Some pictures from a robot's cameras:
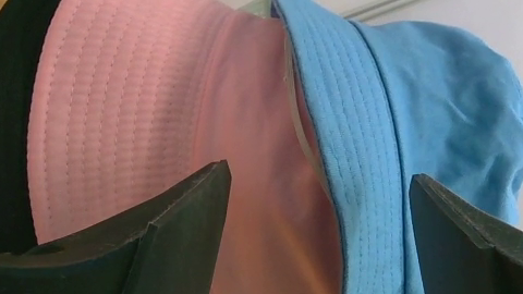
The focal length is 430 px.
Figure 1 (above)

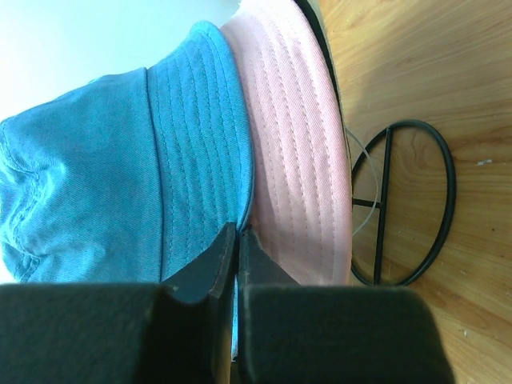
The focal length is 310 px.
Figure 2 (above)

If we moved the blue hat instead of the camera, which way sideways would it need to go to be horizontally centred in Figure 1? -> left
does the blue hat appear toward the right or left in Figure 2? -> left
